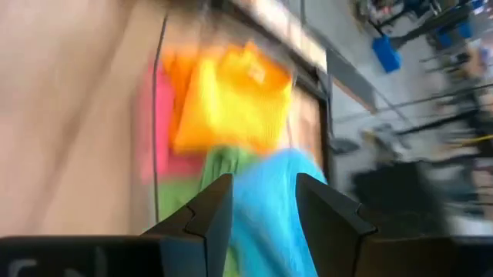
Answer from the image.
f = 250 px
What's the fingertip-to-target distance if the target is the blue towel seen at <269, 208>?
78 millimeters away.
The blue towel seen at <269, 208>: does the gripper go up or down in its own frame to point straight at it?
Shift down.
